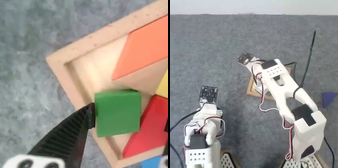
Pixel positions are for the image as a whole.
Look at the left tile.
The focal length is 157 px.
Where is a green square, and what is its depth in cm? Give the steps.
Pixel: (116, 112)
Edges: (116, 90), (116, 135)
Size in the image = 135 − 90 = 45 px
Actual size ≈ 3.8 cm
Depth = focal length × actual size / size in the image = 157 × 3.8 / 45 = 13.3 cm
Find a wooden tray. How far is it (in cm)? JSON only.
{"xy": [83, 46], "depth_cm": 11.7}
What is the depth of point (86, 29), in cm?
12.0
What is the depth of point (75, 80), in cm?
12.7
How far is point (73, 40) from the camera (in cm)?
12.2
